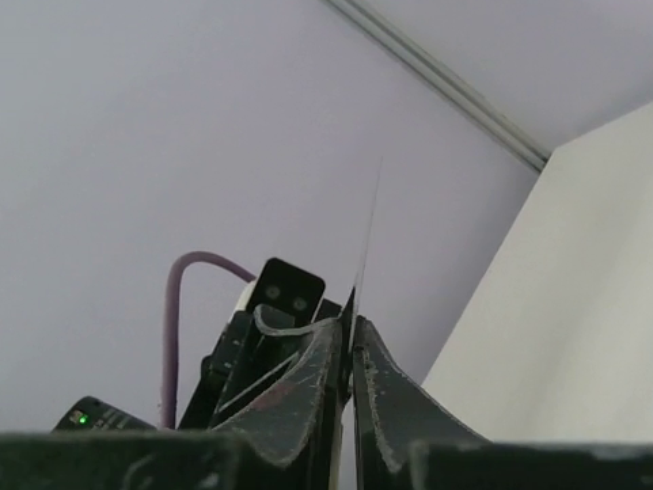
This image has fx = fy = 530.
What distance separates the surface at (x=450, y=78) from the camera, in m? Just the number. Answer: 0.876
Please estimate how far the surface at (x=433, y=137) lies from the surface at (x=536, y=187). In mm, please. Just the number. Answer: 186
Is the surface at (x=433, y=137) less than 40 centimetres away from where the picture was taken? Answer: no
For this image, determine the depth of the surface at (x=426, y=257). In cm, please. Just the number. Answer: 84.6
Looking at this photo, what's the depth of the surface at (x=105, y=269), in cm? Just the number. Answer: 73.3
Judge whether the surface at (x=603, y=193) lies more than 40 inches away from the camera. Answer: no
